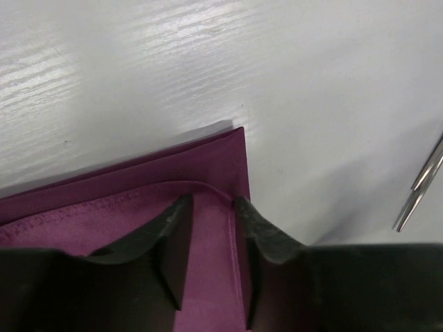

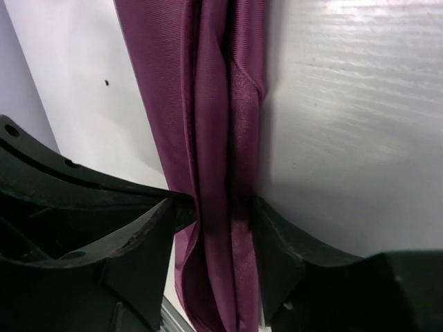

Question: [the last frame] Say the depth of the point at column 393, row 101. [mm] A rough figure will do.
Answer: Around 82 mm.

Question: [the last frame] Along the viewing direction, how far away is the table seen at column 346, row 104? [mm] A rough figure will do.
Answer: Around 93 mm.

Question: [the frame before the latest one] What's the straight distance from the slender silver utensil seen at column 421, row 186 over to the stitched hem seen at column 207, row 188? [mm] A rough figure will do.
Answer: Around 241 mm.

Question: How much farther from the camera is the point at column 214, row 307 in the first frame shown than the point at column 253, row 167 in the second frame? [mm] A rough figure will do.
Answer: 93 mm.

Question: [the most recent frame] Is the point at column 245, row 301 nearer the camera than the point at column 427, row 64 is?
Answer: No.

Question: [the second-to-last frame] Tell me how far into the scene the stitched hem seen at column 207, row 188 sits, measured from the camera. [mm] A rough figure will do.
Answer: Around 176 mm.

